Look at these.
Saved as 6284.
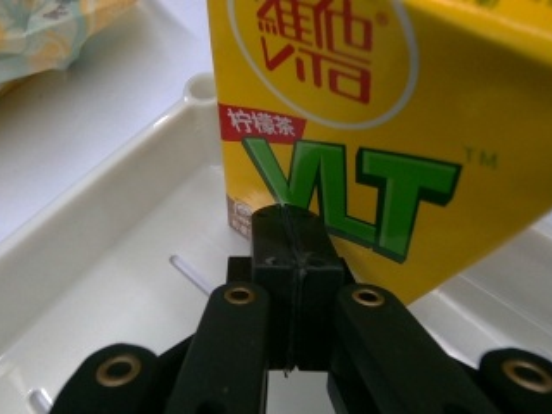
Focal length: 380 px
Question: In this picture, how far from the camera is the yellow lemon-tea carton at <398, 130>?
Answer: I'd say 2.7 inches.

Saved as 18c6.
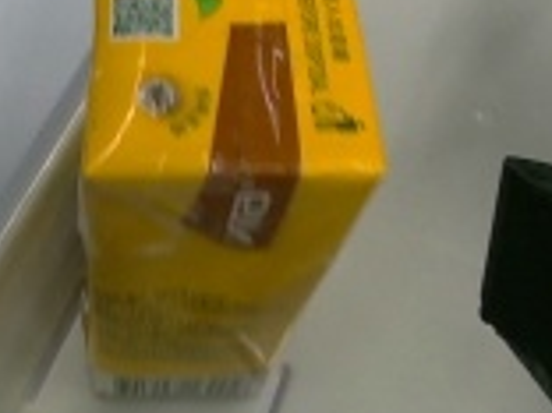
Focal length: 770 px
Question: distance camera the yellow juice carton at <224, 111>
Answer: Roughly 4.3 inches.

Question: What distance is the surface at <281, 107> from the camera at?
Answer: 4.4 inches or so.

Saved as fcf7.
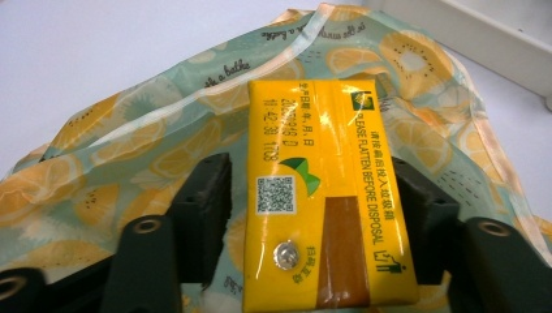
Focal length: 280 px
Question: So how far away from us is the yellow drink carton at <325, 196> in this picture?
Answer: 2.6 inches or so.

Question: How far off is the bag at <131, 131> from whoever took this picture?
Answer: Estimated at 5.0 inches.

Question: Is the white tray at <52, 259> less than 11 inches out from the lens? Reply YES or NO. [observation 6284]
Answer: YES

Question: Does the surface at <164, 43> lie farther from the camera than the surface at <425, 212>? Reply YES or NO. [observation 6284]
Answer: YES

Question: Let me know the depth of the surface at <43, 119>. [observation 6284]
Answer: Close to 6.8 inches.

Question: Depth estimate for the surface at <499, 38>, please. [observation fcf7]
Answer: Its depth is about 7.8 inches.

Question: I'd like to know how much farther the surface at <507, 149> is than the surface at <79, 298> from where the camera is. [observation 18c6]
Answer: Estimated 1.9 inches.

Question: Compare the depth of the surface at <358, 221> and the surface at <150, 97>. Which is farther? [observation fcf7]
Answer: That's the surface at <150, 97>.

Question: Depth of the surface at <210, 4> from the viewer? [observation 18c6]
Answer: About 4.6 inches from the camera.

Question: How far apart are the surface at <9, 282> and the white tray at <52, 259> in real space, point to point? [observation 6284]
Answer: ~0.6 inches

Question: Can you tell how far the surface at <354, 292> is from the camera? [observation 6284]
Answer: Around 2.8 inches.

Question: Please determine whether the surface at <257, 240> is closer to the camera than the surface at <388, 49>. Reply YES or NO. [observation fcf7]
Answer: YES

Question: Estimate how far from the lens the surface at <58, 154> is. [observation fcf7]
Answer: Roughly 5.1 inches.

